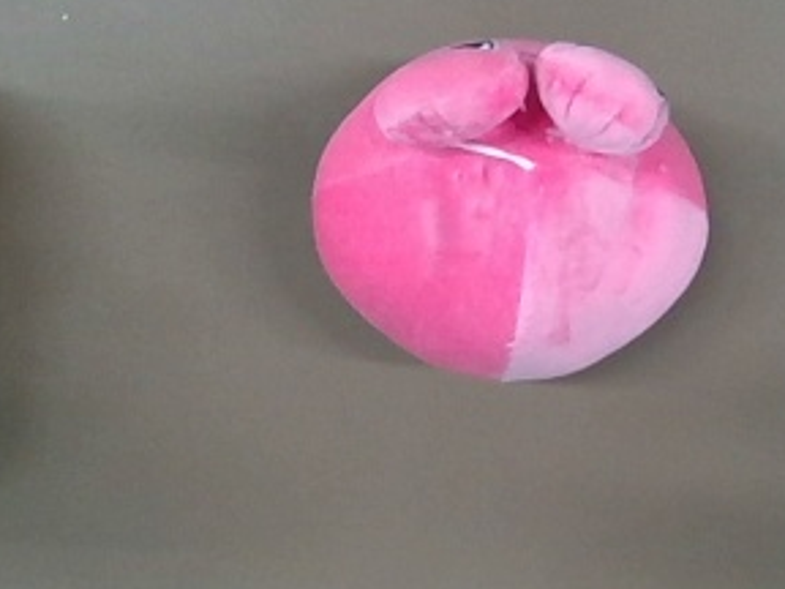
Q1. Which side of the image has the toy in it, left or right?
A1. Right

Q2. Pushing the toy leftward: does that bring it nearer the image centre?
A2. Yes

